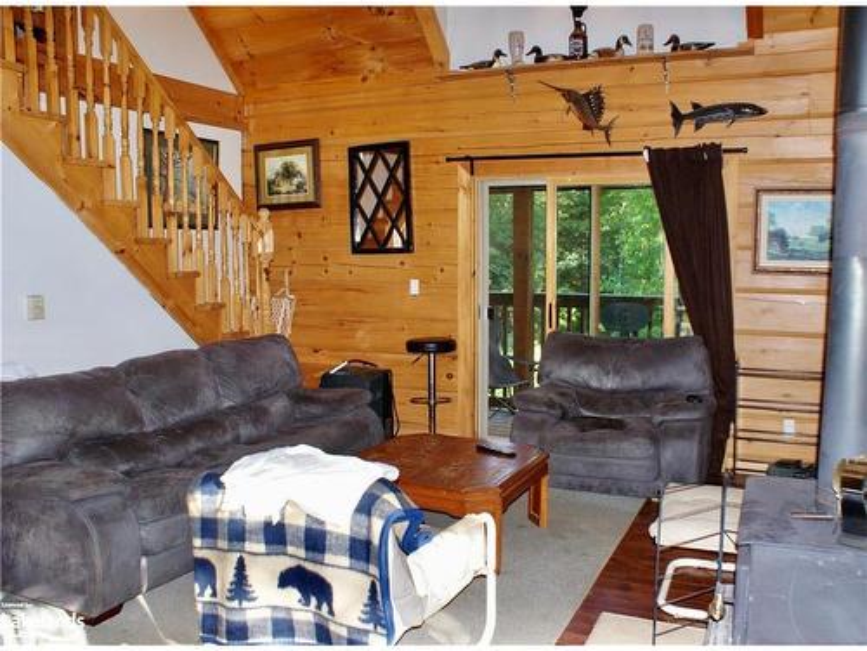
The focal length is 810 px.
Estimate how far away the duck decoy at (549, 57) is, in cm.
546.7
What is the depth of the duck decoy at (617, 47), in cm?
525.8
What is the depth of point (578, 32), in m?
5.367
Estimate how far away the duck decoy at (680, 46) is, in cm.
508.0
